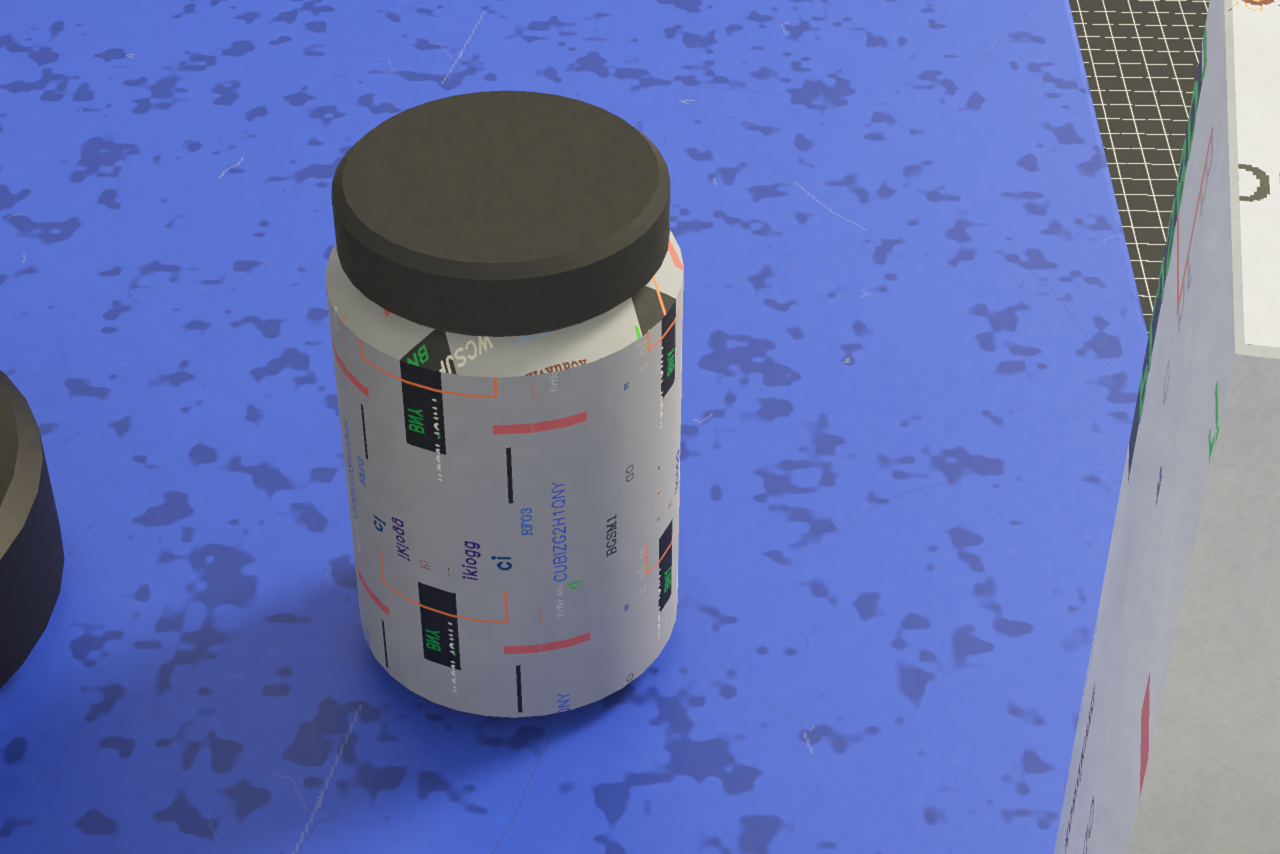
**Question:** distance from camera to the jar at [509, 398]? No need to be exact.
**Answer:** 38 cm

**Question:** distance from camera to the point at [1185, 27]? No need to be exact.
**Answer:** 199 cm

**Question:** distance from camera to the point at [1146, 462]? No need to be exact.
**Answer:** 30 cm

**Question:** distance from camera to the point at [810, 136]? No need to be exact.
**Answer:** 60 cm

